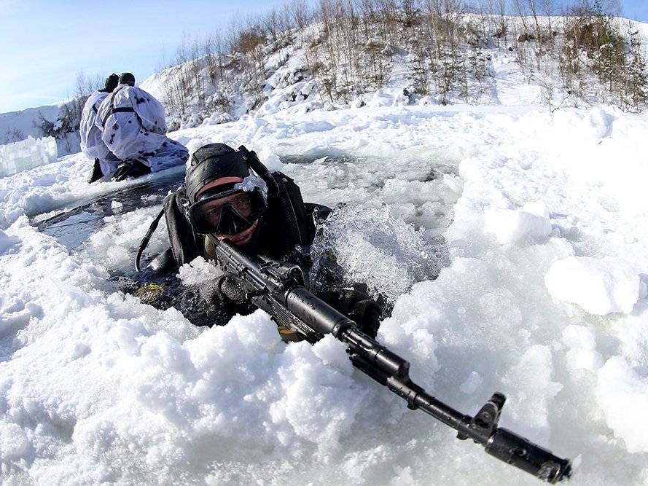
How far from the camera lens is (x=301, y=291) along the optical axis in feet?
6.93

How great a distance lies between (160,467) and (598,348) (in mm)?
1804

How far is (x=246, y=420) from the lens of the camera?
1.75m

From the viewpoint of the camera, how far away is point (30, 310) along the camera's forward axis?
2927 mm

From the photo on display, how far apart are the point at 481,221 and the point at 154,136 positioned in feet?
18.7

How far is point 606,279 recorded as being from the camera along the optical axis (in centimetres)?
228

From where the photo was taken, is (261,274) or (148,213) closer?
(261,274)

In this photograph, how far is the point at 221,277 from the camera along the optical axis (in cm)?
304

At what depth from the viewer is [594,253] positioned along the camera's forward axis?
3031 millimetres

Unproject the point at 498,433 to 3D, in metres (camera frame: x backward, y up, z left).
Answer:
(-1.33, -0.51, -0.47)

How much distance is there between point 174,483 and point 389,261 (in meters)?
2.04

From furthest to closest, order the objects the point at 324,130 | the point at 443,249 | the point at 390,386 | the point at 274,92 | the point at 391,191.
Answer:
the point at 274,92
the point at 324,130
the point at 391,191
the point at 443,249
the point at 390,386

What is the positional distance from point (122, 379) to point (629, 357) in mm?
2072

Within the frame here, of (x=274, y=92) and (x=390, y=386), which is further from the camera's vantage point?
(x=274, y=92)

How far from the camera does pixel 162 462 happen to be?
1.75 m

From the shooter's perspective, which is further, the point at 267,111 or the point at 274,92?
the point at 274,92

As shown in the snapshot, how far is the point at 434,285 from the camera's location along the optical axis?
259 centimetres

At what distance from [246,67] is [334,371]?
3120 centimetres

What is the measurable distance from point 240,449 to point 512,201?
118 inches

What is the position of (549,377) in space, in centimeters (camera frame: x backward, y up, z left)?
(-195, -52, -88)

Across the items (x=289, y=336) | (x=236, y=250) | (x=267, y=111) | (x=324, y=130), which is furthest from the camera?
(x=267, y=111)

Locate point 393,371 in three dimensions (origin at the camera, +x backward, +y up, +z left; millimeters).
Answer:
(-1600, -418, -224)

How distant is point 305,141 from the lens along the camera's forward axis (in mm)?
7901
